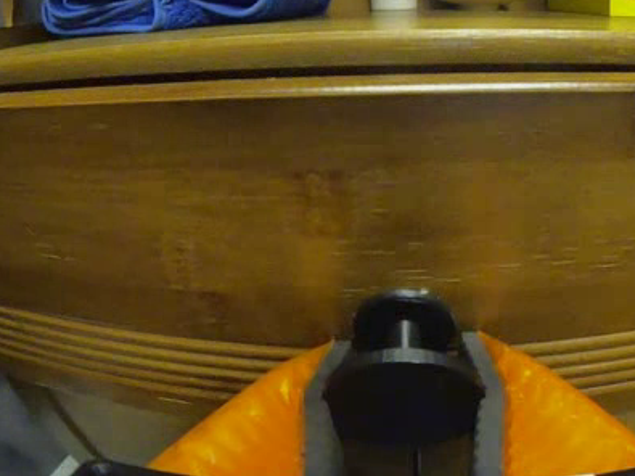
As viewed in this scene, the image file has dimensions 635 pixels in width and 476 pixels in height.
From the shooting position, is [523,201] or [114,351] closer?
[523,201]

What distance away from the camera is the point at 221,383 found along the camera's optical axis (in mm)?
186

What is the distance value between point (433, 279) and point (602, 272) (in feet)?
0.171

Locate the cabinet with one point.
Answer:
(412,49)

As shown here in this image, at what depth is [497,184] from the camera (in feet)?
0.438

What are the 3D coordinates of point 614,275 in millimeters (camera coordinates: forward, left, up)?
(143, -89, -17)

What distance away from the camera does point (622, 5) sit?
0.311 m

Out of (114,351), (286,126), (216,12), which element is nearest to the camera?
(286,126)

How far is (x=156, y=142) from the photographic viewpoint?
0.469 ft

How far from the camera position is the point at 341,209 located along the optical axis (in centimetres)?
14.4

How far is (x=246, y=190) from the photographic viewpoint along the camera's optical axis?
0.146 meters

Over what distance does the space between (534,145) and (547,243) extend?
0.034 m

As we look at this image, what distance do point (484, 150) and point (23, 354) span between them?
21.5 centimetres

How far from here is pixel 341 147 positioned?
0.442 ft

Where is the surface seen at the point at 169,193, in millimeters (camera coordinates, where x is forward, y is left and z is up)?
(151, 44, 13)

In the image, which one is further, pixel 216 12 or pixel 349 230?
pixel 216 12

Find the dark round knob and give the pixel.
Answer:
(404, 359)

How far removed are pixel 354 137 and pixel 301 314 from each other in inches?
2.66

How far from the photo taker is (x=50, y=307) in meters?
0.189
